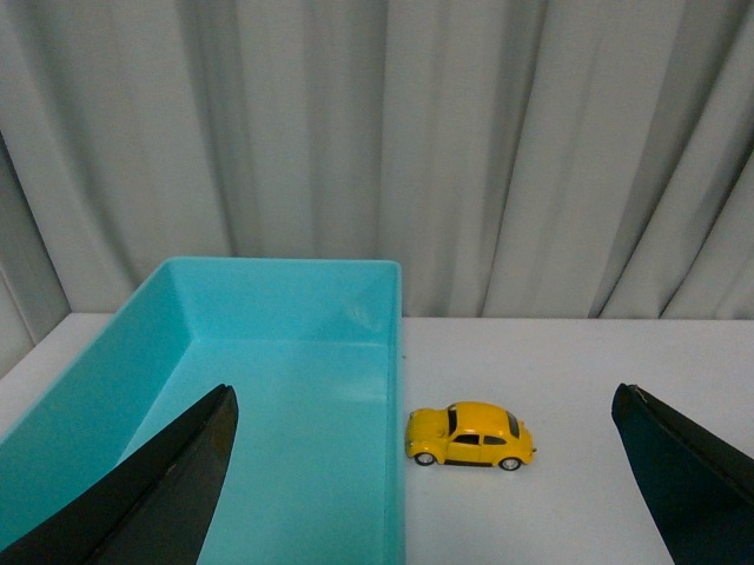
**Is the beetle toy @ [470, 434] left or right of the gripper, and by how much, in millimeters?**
right 67mm

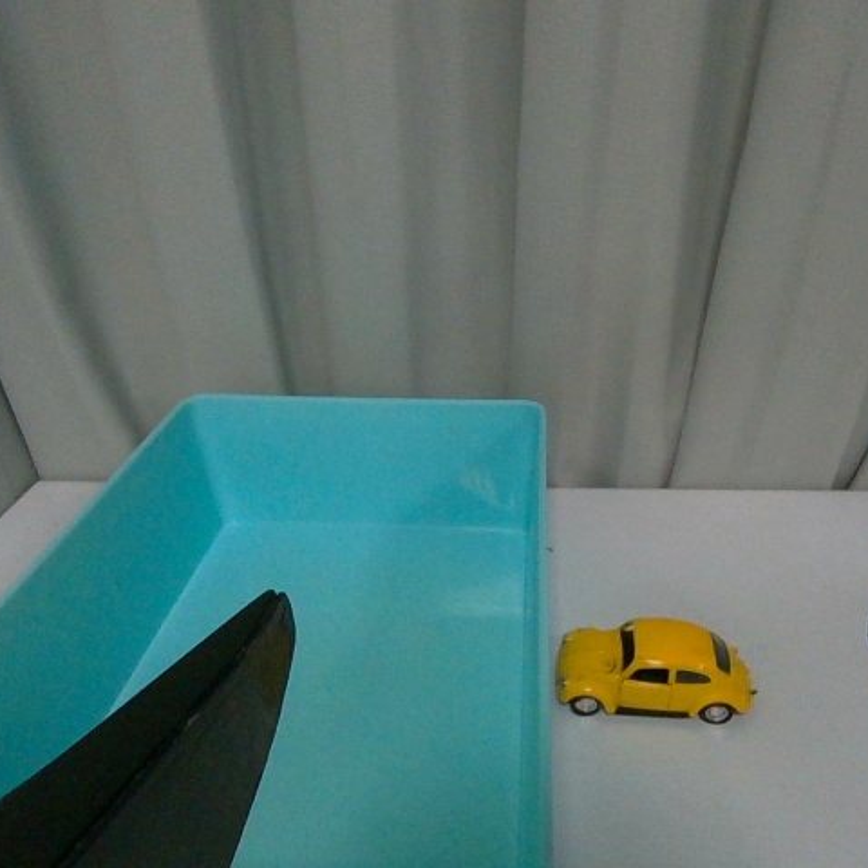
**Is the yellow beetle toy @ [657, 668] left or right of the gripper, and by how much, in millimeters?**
right 70mm

